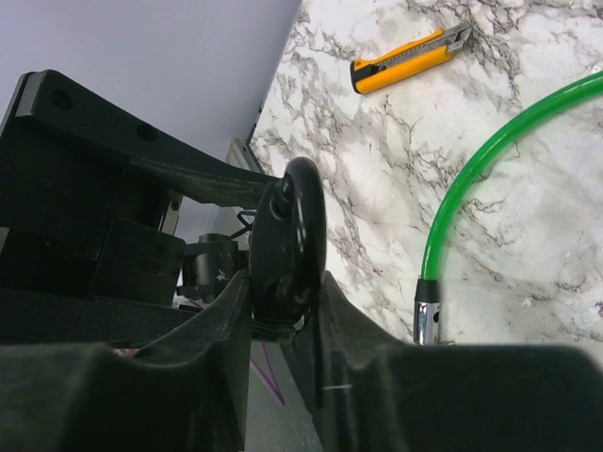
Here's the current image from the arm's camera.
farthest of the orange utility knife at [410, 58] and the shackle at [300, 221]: the orange utility knife
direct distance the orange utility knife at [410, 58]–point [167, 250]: 286 millimetres
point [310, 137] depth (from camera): 504 millimetres
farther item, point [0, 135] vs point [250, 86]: point [250, 86]
